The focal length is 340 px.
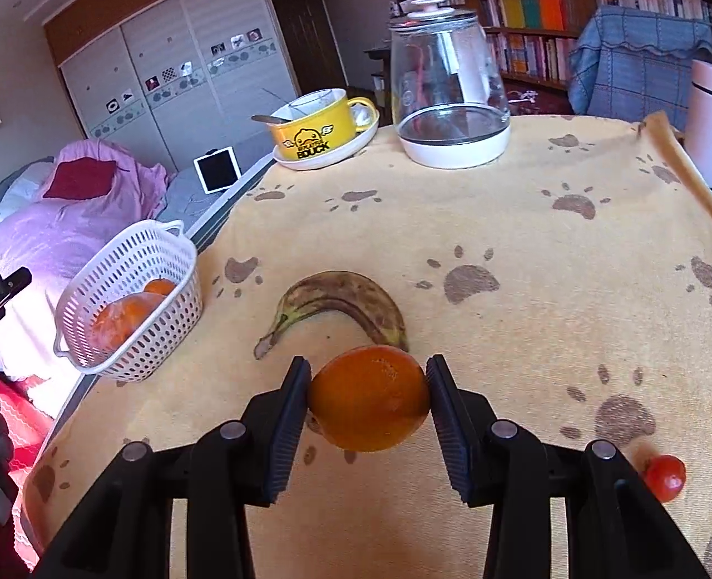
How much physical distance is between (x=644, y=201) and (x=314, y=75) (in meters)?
5.42

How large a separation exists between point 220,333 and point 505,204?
297 millimetres

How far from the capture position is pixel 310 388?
4.37 inches

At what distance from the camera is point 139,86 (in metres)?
2.55

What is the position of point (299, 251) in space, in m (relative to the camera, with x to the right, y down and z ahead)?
(-0.057, -0.038, 0.341)

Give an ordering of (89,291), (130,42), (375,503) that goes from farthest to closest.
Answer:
(130,42), (89,291), (375,503)

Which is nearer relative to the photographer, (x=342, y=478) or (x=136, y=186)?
(x=342, y=478)

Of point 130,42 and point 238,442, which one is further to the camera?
point 130,42

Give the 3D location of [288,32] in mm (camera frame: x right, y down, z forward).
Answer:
(-1032, -3735, 3897)

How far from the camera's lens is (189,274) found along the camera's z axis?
0.26m

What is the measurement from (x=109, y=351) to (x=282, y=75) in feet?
11.81

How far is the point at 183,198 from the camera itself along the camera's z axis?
5.430 ft

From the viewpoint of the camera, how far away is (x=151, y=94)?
2.66m

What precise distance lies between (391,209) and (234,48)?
11.587ft

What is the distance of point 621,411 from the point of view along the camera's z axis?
0.15 meters

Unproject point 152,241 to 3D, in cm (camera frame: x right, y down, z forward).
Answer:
(-23.3, -5.3, 33.9)

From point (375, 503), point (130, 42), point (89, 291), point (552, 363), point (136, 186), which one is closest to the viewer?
point (375, 503)

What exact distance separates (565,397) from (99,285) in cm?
44.9

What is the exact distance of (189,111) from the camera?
2.92 m

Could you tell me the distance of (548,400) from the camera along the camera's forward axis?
0.17 m

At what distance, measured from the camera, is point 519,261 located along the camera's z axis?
0.25 m

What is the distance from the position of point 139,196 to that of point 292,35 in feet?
13.18
